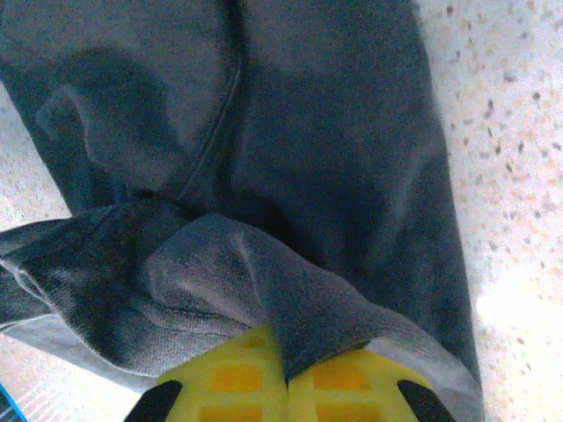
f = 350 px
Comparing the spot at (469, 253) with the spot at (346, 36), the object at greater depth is the spot at (469, 253).
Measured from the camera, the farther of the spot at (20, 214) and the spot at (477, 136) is the spot at (20, 214).
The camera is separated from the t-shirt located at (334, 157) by 128 mm.
